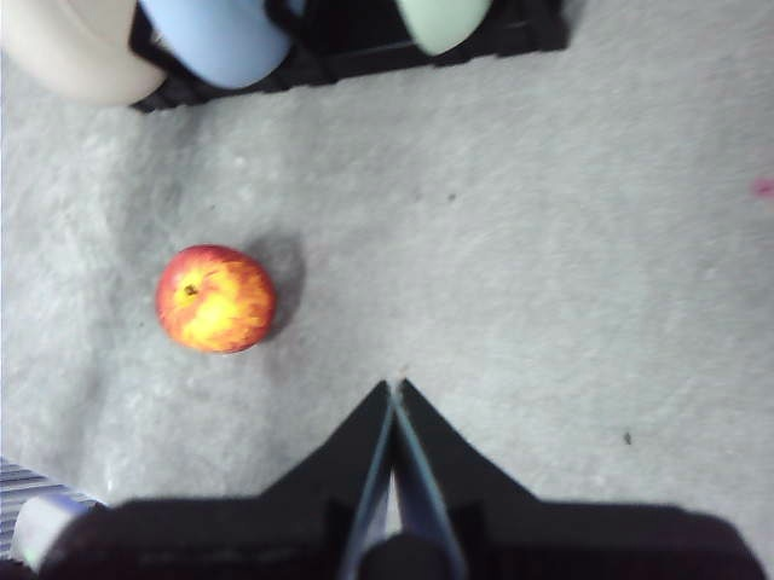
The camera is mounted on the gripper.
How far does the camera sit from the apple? 34.3 cm
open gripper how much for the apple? 7.7 cm
